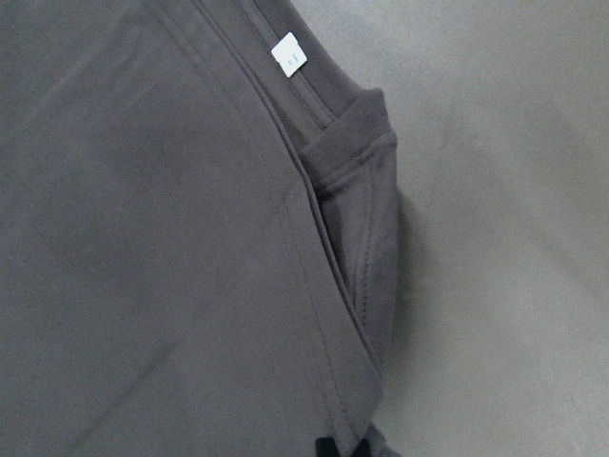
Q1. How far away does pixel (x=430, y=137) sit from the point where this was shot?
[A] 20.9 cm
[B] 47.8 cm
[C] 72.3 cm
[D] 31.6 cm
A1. [A]

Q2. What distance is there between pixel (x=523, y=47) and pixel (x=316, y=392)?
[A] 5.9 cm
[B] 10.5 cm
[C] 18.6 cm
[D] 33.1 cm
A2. [C]

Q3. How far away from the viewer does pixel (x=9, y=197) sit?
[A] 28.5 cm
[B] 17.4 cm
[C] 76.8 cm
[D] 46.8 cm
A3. [A]

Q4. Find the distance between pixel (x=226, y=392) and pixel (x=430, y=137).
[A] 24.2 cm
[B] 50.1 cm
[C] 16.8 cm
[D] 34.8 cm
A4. [C]

